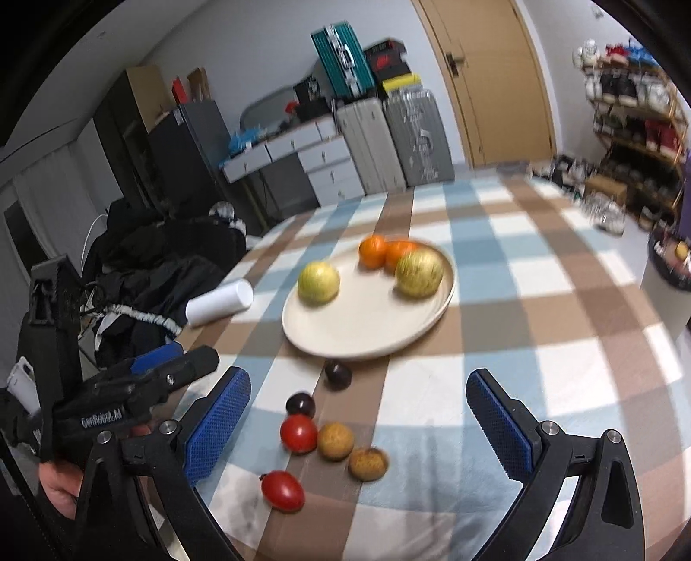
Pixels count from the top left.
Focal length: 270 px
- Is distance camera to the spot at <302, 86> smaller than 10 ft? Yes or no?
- yes
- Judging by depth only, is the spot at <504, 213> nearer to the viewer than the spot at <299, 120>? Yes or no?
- yes
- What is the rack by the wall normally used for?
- It is used for storing shoes.
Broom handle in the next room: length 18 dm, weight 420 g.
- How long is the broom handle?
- 18 dm
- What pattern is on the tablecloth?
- Checked, in blue, brown and white
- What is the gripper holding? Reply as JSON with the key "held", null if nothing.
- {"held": null}
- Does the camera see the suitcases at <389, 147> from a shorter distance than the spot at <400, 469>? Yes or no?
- no
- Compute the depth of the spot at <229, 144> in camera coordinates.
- approx. 6.5 ft
